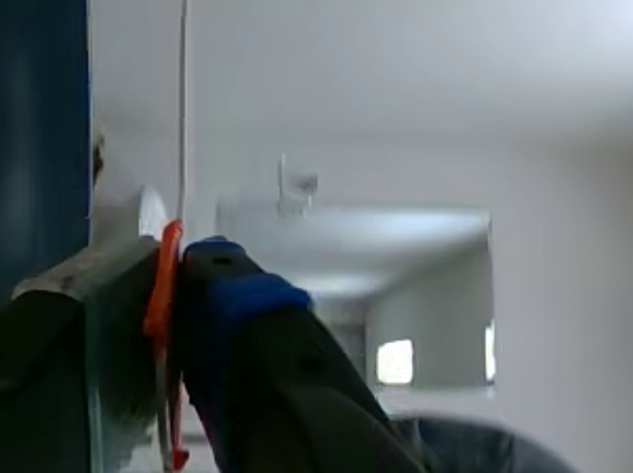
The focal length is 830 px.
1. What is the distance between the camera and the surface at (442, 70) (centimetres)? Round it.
228 centimetres
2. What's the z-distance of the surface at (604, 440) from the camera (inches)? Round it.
108 inches
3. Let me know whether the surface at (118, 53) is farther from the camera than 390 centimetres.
No
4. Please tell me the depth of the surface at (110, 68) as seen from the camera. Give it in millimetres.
2272 millimetres
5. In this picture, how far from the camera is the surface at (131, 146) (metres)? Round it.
2.76 metres
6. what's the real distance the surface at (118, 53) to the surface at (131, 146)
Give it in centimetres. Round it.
60 centimetres
